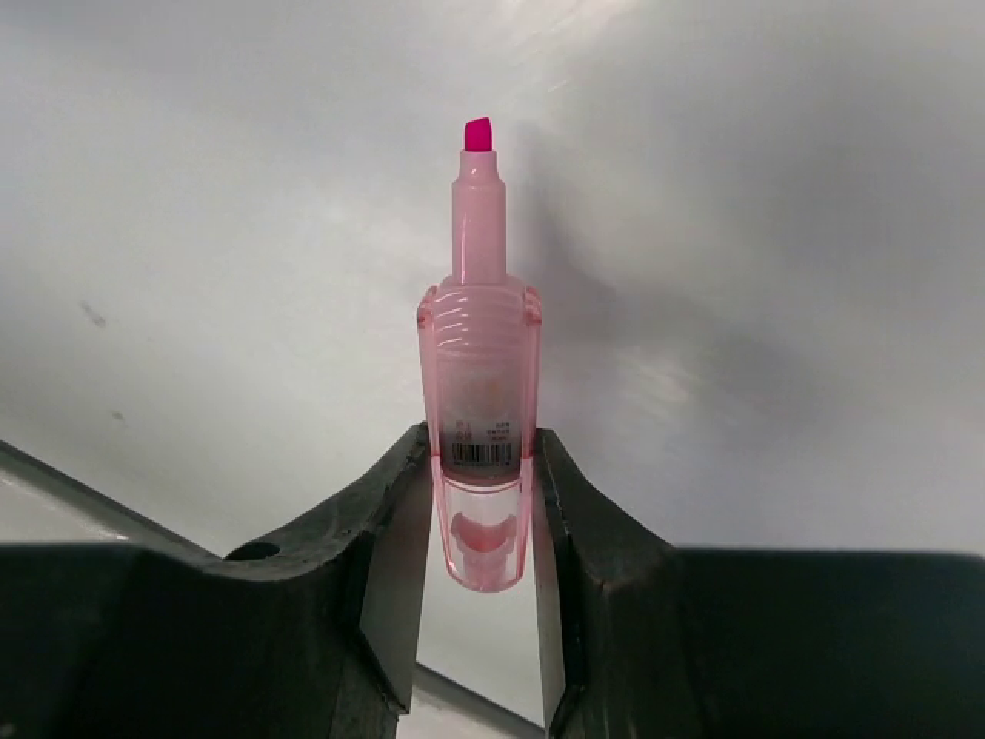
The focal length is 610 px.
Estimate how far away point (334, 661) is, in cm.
6.2
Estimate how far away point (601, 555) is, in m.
0.074
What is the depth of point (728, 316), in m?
0.154
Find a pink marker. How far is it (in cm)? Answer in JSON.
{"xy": [480, 316], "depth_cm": 12.4}
